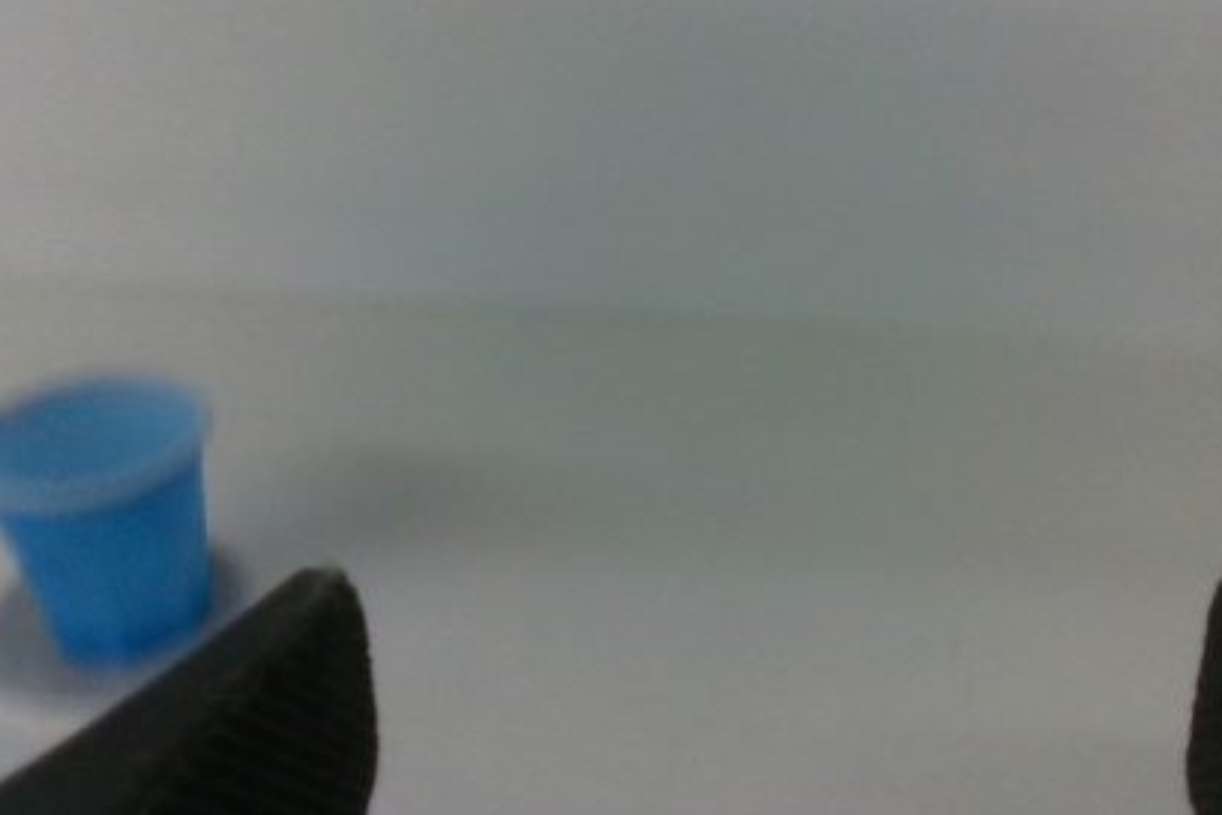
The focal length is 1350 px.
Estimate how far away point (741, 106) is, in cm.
61.7
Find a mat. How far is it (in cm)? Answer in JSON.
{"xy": [13, 654], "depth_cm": 44.1}
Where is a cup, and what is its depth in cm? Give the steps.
Pixel: (100, 516)
Opposite edges: (58, 385), (184, 637)
Apparent span = sqrt((184 - 58)^2 + (637 - 385)^2) = 282 px
Physical span ≈ 9.2 cm
Depth = focal length * physical span / apparent span = 1350 * 9.2 / 282 = 44.0 cm
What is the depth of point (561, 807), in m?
0.393
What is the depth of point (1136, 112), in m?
0.606
